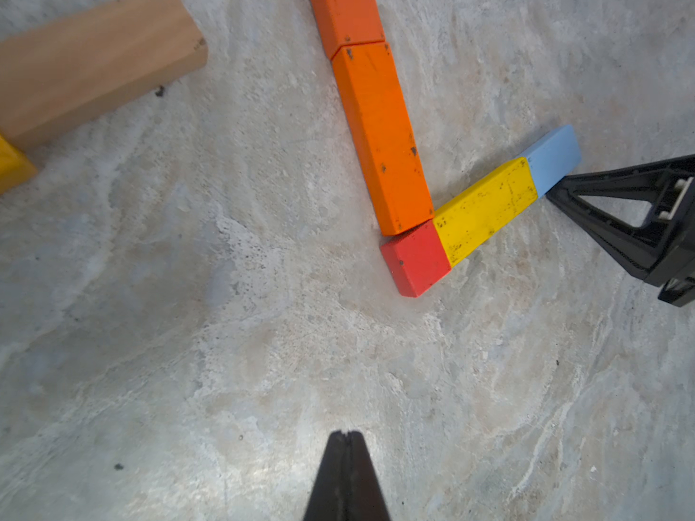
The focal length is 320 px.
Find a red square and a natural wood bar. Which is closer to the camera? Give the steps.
Red square: pixel (416, 264), depth: about 17.2 cm
Natural wood bar: pixel (80, 66), depth: about 11.0 cm
Depths: 11.0 < 17.2
Closer: natural wood bar
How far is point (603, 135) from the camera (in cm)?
28.1
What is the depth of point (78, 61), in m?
0.109
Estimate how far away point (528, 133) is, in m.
0.235
